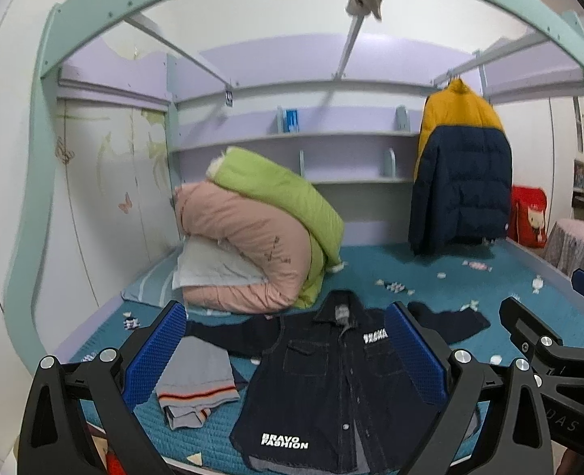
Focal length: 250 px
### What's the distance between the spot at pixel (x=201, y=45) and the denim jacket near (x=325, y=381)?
roughly 168.9 cm

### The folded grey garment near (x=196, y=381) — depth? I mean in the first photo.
roughly 49.5 cm

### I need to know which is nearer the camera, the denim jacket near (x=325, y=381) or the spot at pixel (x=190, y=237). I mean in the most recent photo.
the denim jacket near (x=325, y=381)

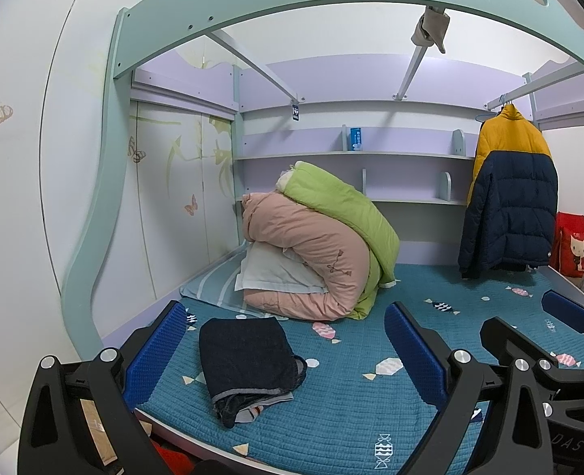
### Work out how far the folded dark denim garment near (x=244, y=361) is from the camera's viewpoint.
roughly 57.2 cm

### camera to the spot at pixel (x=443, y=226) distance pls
roughly 124.2 cm

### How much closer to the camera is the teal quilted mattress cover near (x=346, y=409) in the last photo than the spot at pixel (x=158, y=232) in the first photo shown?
66.4 cm

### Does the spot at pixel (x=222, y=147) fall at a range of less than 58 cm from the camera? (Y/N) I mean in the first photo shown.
N

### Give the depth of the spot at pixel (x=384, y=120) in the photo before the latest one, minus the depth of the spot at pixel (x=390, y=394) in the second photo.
63.4 cm

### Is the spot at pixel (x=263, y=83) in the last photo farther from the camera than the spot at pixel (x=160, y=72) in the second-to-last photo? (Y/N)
Y

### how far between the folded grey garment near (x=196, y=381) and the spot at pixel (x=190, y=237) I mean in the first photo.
roughly 57.6 cm

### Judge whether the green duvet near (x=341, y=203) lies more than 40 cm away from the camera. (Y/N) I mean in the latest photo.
Y

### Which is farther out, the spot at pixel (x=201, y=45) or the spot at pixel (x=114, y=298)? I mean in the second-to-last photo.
the spot at pixel (x=201, y=45)

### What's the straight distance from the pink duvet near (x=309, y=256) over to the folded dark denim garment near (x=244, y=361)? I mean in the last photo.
roughly 43.8 cm

